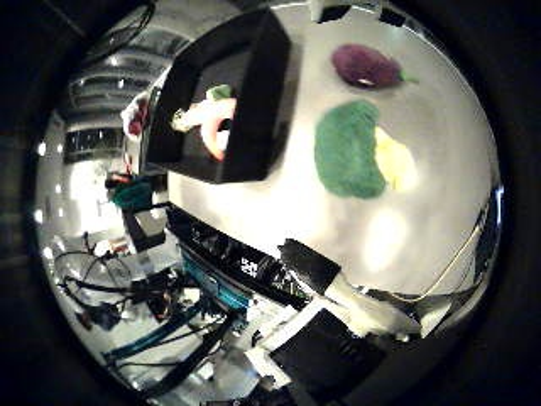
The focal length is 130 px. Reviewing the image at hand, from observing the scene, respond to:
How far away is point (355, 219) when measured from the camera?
0.21m

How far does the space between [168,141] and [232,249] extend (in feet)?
2.15

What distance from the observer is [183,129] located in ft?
1.14

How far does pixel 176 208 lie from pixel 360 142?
1507 millimetres

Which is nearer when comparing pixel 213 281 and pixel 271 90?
pixel 271 90

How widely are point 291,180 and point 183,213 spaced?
138.0 cm

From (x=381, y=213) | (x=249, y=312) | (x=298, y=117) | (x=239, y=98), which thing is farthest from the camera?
(x=249, y=312)

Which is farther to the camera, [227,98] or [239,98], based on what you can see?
[227,98]

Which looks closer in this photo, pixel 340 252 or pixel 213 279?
pixel 340 252

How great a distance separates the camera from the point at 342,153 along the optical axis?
13.3 cm

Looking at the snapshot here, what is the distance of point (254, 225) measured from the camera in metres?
0.31

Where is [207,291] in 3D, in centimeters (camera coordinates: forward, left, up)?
(39.1, 23.7, -35.1)

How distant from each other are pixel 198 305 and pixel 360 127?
921mm

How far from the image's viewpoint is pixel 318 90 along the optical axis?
0.637 ft

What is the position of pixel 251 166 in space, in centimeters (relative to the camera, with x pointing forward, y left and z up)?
(21.1, 3.0, 5.7)

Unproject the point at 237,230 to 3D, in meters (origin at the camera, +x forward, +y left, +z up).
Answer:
(0.342, 0.086, -0.085)

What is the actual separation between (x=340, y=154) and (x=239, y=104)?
0.460ft

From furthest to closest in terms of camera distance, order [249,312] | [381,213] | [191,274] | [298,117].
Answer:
[191,274], [249,312], [298,117], [381,213]

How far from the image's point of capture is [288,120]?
235 millimetres

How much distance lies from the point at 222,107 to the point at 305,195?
256 mm

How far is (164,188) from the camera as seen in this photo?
170.4 cm

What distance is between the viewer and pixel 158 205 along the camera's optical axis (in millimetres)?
1097

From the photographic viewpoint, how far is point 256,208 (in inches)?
11.91
